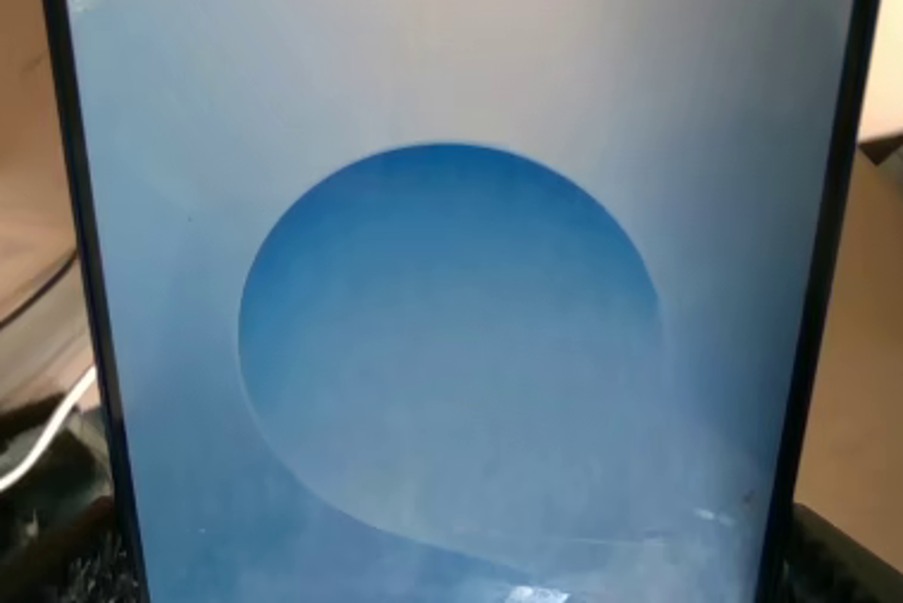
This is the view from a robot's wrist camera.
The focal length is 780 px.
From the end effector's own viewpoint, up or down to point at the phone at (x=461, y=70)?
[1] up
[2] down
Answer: [1] up
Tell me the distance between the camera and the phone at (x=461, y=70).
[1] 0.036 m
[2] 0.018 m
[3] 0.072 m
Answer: [3] 0.072 m
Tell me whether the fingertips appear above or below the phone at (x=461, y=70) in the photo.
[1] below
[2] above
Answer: [1] below
